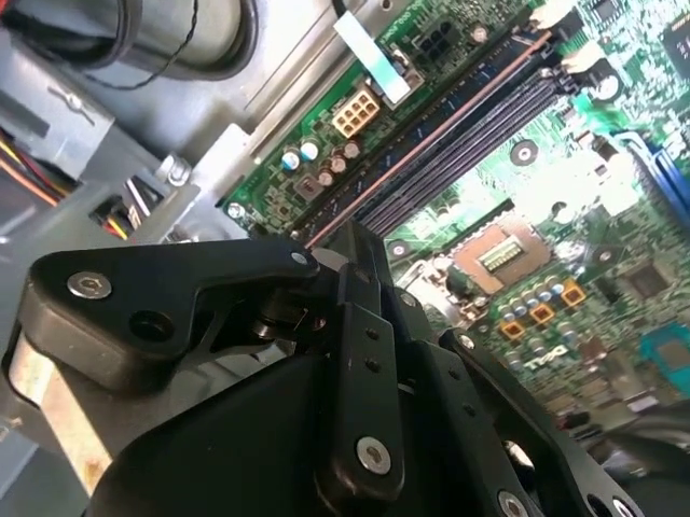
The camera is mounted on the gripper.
What distance is the spot at pixel 662,501 from the camera at (millimetres)? Answer: 187
Identify whichever of the spot at pixel 38,338 and the spot at pixel 408,113 lies farther from the camera. Answer: spot at pixel 408,113
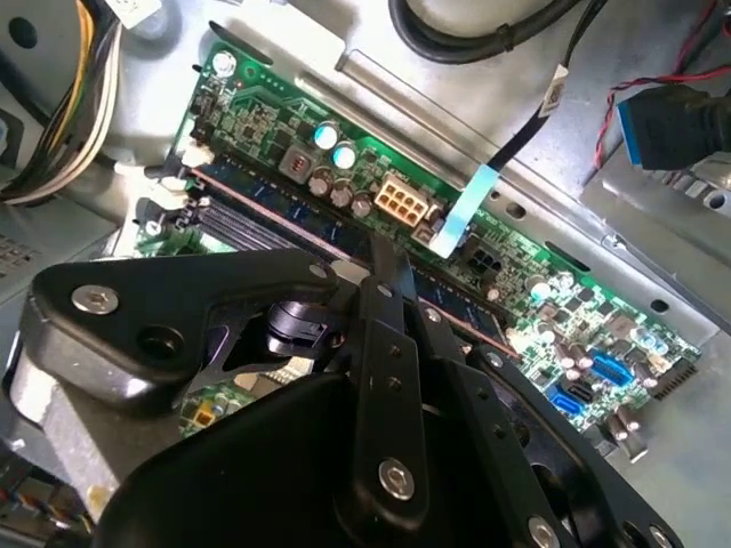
What distance is the spot at pixel 57,403 from the camera at (millimetres)? Answer: 66
Identify whichever of the spot at pixel 344,266 and the spot at pixel 354,228 lies farther from the camera. Answer: spot at pixel 354,228
